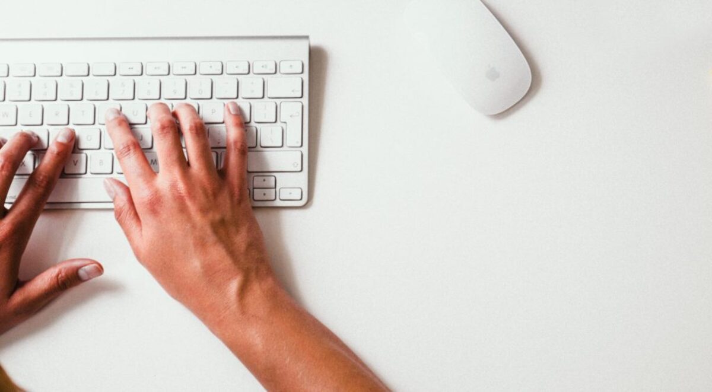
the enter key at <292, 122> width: 0.017 metres.
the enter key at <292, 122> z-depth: 0.538 metres.
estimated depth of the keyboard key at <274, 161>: 0.537 metres.
